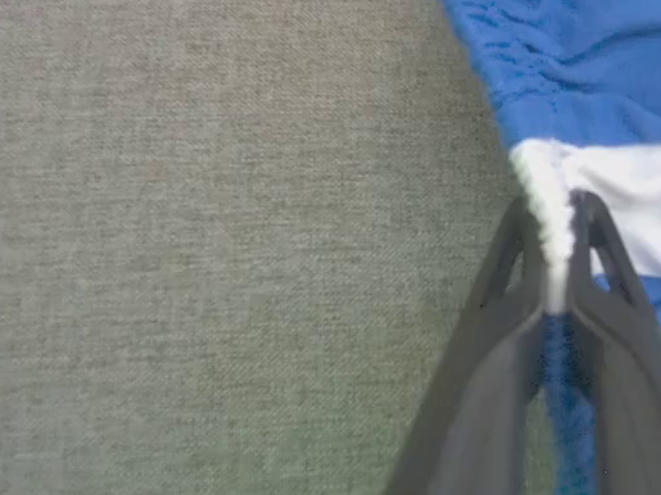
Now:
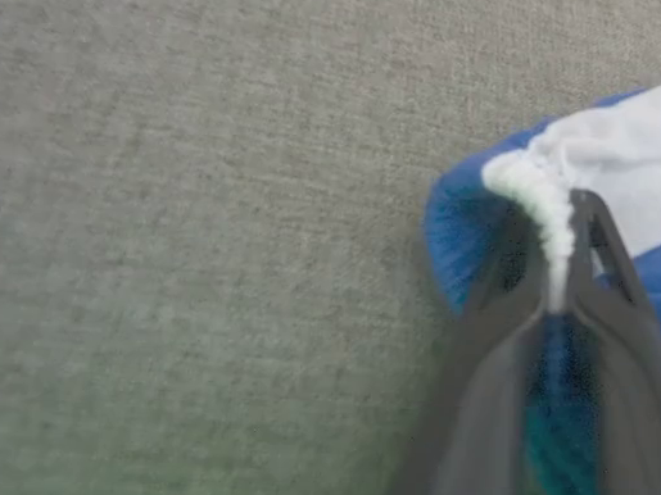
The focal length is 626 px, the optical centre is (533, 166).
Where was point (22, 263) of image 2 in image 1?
out of view
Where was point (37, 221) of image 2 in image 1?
out of view
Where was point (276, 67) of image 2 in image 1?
out of view
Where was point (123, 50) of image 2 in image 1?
out of view
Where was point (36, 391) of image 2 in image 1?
out of view
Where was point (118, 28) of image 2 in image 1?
out of view
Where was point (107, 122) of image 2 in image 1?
out of view
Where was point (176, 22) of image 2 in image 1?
out of view
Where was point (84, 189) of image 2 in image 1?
out of view
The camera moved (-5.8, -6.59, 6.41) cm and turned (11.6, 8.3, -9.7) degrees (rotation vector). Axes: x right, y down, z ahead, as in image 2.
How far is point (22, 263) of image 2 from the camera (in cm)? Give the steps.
Same point in image 1: out of view, so can't triangulate
Depth ≈ 8.0 cm
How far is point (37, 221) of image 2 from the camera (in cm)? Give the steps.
Same point in image 1: out of view, so can't triangulate
Depth ≈ 8.3 cm
